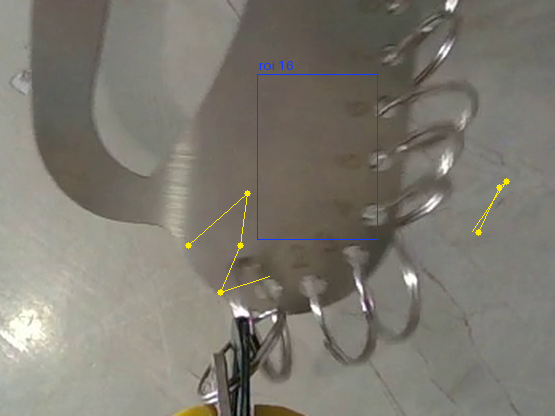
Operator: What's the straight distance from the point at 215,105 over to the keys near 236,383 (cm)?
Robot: 7.6
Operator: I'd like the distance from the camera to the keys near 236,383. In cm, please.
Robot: 8.9
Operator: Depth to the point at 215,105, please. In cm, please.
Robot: 14.6
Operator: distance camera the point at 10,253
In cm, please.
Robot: 15.5
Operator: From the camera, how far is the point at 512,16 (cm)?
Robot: 14.0
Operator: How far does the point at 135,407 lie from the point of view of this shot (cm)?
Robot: 15.7
